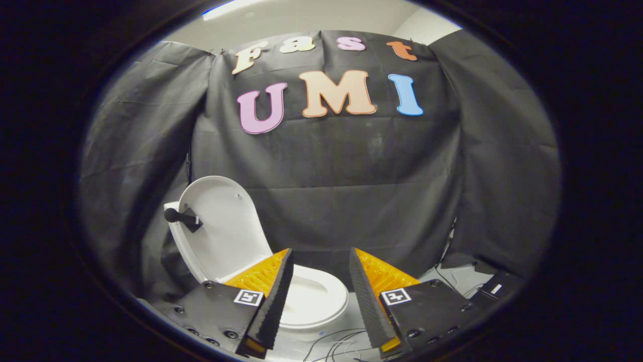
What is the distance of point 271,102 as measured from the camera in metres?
0.709

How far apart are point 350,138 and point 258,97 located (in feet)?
1.851

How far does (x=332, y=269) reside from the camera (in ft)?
2.765

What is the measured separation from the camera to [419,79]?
0.603 meters

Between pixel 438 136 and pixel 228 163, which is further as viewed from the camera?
pixel 228 163

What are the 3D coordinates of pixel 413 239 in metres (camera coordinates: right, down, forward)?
(0.482, 0.324, 0.761)

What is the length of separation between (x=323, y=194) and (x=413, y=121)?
0.613 metres

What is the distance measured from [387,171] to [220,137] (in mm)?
926

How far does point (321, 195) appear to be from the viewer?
0.780 m

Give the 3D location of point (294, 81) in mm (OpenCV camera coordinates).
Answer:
(-153, -626, 666)

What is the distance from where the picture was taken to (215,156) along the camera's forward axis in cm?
77.8

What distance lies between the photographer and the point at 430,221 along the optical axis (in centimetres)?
73.6

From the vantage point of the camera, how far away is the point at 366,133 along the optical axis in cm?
69.9

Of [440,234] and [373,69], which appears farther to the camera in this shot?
[440,234]

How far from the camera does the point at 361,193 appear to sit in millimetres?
766

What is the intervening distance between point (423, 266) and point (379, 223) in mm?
517
